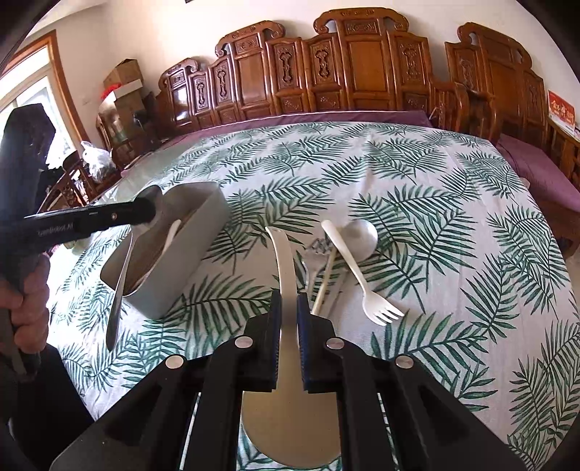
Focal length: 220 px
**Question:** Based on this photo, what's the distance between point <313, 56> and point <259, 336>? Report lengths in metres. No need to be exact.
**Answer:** About 1.36 metres.

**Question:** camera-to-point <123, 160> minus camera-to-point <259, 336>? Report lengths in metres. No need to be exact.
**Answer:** About 1.27 metres.

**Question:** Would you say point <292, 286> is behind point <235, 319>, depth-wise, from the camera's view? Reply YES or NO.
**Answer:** NO.

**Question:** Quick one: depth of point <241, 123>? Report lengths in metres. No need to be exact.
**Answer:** About 1.21 metres.

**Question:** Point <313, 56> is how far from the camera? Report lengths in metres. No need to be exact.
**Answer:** About 0.90 metres.

